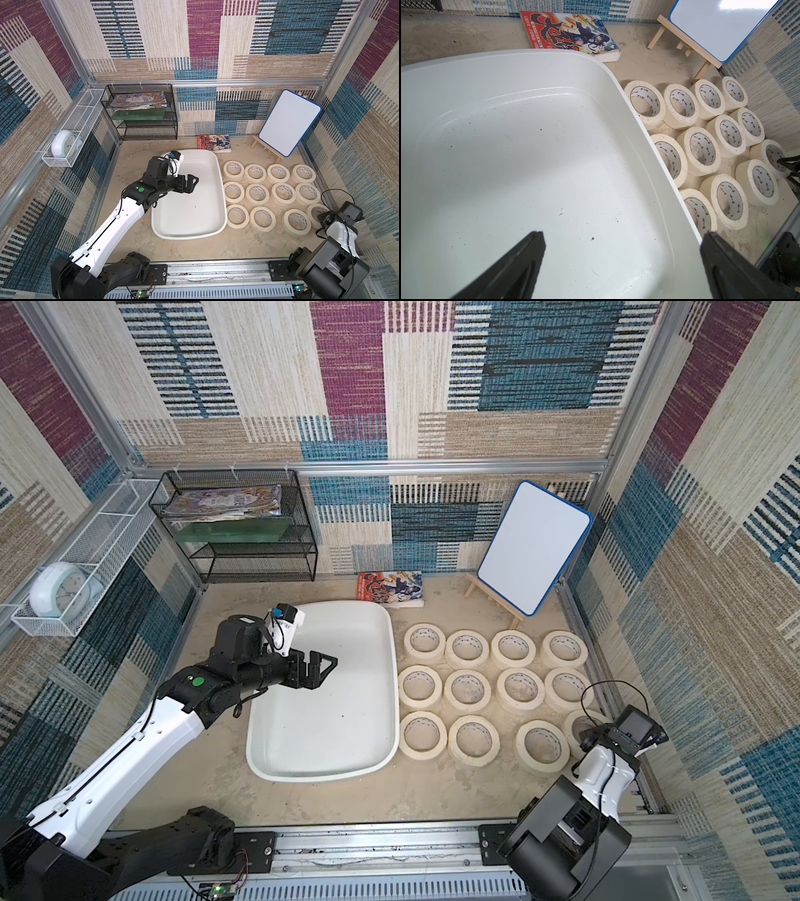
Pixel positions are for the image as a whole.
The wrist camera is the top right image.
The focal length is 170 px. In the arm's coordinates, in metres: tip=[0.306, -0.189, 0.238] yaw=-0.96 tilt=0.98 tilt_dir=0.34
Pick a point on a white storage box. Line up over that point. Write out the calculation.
White storage box: pixel (522, 129)
Spot straight below the gripper: (578, 235)
Offset right in the image ≈ -0.115 m
Offset up in the image ≈ 0.158 m
Image right, in the arm's axes = (cos(yaw), sin(yaw)) = (cos(-0.96), sin(-0.96)) = (0.574, -0.819)
Image up, in the arm's axes = (-sin(yaw), cos(yaw)) = (0.819, 0.574)
Move = offset right × image right + offset up × image up = -0.115 × (0.574, -0.819) + 0.158 × (0.819, 0.574) = (0.063, 0.185) m
Goal = tip + move = (0.306, -0.189) + (0.063, 0.185) = (0.369, -0.004) m
Length of the move = √(0.063² + 0.185²) = 0.195 m
Lined up before moving (within 0.02 m)? 0.195 ≥ 0.02, so no
